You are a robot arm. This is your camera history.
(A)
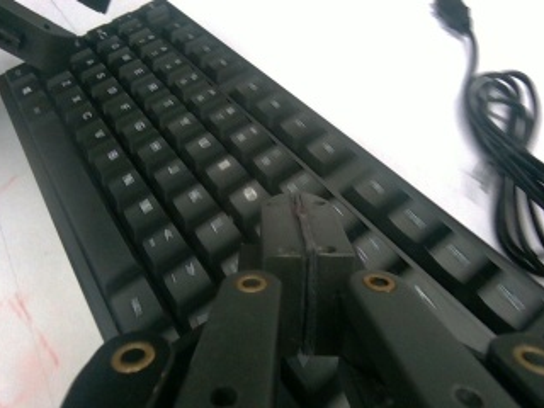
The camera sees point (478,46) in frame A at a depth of twenty-three centimetres.
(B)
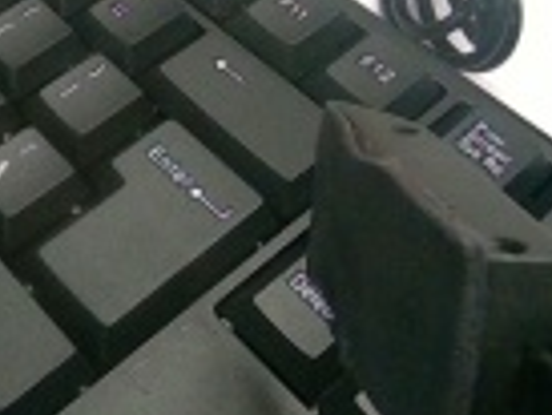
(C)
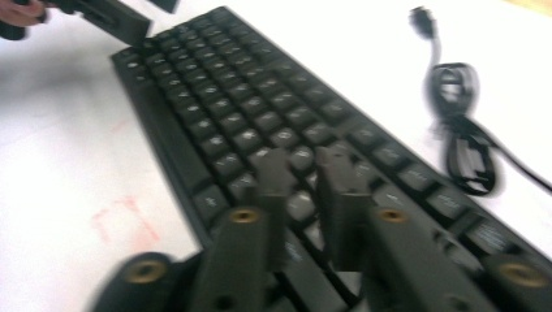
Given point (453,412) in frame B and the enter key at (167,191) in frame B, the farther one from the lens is the enter key at (167,191) in frame B.
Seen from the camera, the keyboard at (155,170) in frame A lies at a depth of seventeen centimetres.
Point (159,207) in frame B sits fourteen centimetres from the camera.
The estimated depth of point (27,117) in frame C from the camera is twenty-four centimetres.
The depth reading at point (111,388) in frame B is thirteen centimetres.
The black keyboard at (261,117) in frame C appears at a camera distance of nineteen centimetres.
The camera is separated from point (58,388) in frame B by twelve centimetres.
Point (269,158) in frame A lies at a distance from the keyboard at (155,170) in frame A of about five centimetres.
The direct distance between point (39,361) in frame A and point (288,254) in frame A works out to twelve centimetres.
